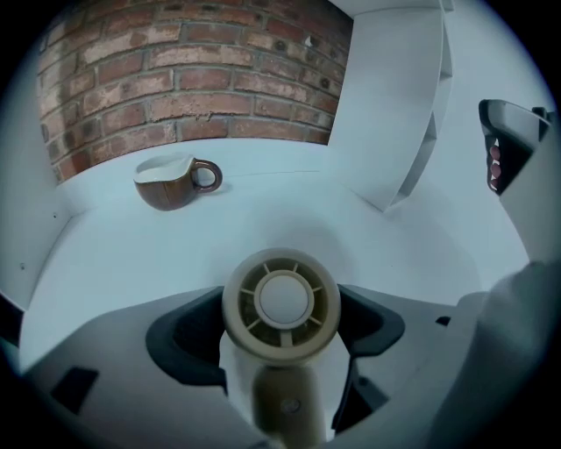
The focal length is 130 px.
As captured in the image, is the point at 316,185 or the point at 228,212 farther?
the point at 316,185

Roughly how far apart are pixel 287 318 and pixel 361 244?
0.18 m

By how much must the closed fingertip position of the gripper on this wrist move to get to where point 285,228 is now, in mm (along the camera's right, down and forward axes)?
(0, -46, 84)

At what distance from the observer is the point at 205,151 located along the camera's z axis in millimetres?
226

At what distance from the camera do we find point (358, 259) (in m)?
0.17

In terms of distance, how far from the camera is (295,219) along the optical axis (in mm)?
212

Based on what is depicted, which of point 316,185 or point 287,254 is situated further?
point 316,185

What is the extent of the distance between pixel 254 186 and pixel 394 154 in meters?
0.31

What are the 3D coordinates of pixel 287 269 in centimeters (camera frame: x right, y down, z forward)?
(0.6, 3.5, 9.6)

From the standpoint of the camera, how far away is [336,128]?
1.016ft

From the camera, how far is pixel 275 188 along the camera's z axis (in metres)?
0.27

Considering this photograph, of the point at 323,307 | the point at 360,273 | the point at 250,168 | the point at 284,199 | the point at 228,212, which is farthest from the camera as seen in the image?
the point at 250,168

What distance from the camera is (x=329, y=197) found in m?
0.28

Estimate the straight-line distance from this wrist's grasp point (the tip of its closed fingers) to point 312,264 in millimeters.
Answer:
32

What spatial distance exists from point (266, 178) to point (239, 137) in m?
0.15

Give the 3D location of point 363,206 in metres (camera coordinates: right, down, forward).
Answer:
(0.197, -0.040, 0.284)

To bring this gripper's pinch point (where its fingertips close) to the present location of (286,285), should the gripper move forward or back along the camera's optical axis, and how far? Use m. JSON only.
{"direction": "back", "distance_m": 0.027}

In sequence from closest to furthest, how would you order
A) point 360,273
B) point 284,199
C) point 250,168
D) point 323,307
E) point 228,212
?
point 323,307 → point 360,273 → point 228,212 → point 284,199 → point 250,168

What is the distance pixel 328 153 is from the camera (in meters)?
0.36

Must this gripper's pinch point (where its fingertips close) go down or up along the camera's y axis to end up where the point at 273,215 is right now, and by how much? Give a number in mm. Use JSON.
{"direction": "up", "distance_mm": 66}

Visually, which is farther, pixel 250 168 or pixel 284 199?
pixel 250 168

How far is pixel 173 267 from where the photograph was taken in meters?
0.12

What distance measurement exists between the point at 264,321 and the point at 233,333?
23mm

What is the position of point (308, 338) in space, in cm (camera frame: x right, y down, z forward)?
(1.9, 7.6, 7.1)

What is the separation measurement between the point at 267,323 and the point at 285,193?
9.01 inches

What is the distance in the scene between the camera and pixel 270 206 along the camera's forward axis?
0.23 m

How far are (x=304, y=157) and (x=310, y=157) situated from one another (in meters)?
0.02
